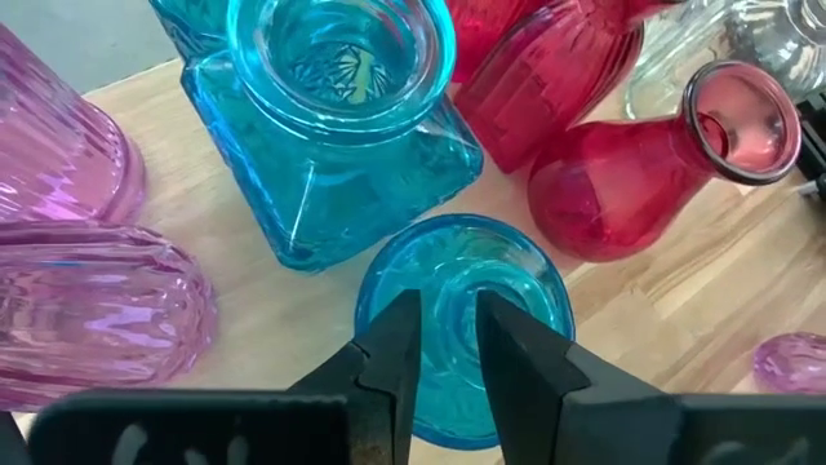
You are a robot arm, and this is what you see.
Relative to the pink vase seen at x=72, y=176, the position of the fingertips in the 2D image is lower.
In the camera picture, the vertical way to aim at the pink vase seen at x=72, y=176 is up.
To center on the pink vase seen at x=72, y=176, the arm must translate left.
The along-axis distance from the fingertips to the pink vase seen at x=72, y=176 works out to 0.053 m.
